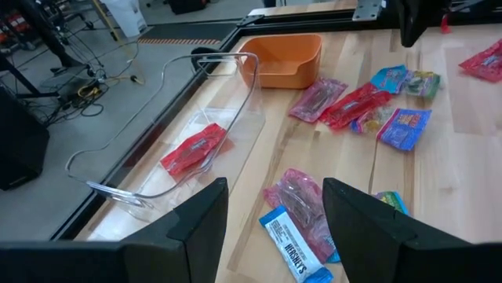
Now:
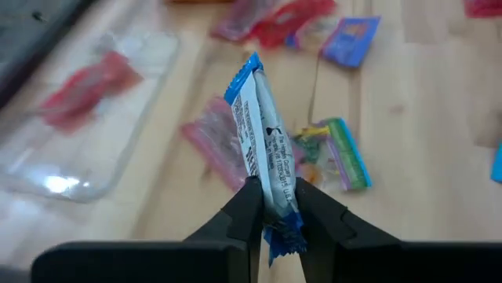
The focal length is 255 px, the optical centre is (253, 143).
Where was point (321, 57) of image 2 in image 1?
[379, 141]
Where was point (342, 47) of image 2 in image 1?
[397, 134]
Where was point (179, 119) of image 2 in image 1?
[264, 180]
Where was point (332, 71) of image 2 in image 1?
[389, 152]
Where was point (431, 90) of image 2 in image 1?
[479, 175]
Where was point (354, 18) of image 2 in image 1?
[408, 110]
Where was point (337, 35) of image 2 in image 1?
[393, 123]
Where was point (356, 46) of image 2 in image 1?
[410, 134]
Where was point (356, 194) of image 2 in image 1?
hidden
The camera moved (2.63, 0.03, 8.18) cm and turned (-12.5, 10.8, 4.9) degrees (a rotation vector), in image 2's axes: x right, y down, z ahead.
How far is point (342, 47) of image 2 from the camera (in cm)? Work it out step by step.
Match in image 1: (397, 134)
Lens distortion: small
Corrected for the turn = (397, 134) rotated by (12.5, -10.8, -4.9) degrees = (339, 70)
Shift in y = 70 − 47 = 23 px
Pixels from centre = 70 − 143 = -73 px
Depth = (focal length × move down − pixels from centre × move ahead) ÷ shift = (255 × 0.03 − (-73) × 8.18) ÷ 23 = (7.65 − (-597.14)) ÷ 23 = 604.79 ÷ 23 = 26.3 cm
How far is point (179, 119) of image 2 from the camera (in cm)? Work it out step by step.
Match in image 1: (264, 180)
Lens distortion: small
Corrected for the turn = (264, 180) rotated by (12.5, -10.8, -4.9) degrees = (216, 125)
Shift in x = 216 − 179 = 37 px
Pixels from centre = 216 − 253 = -37 px
Depth = (focal length × move right − pixels from centre × move ahead) ÷ shift = (255 × 2.63 − (-37) × 8.18) ÷ 37 = (670.65 − (-302.66)) ÷ 37 = 973.31 ÷ 37 = 26.3 cm
